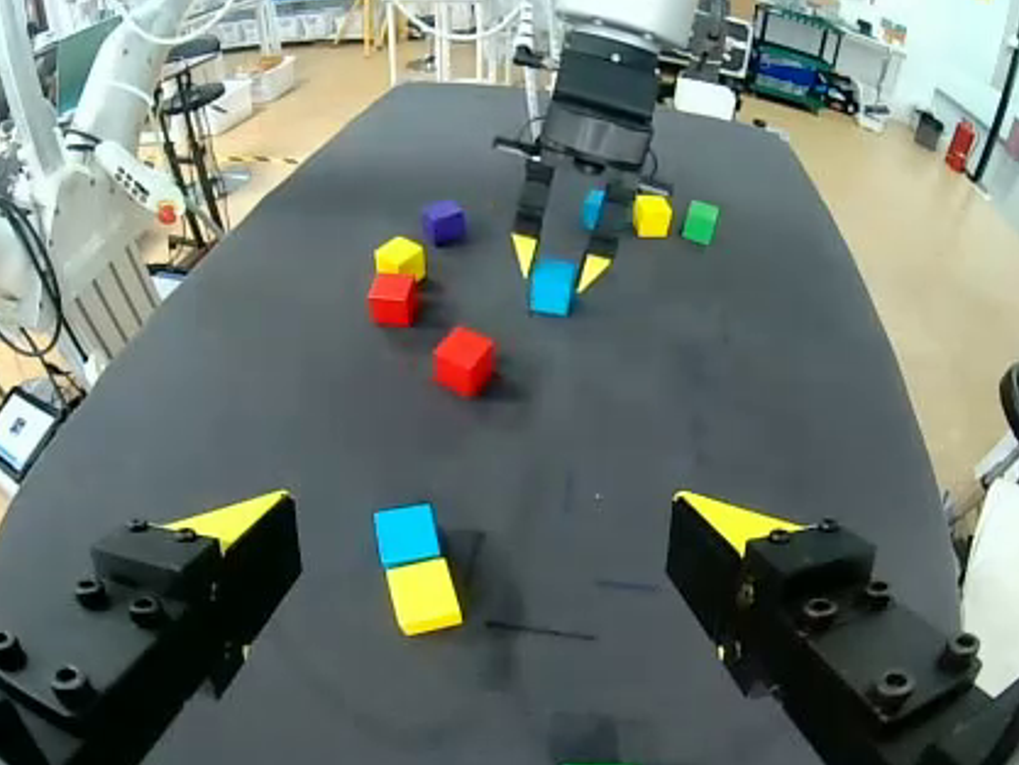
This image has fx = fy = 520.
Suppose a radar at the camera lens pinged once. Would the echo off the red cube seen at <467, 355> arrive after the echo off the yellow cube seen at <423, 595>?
yes
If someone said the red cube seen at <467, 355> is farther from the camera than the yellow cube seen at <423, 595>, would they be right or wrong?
right
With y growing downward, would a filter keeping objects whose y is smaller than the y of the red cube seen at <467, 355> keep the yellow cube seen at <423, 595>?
no
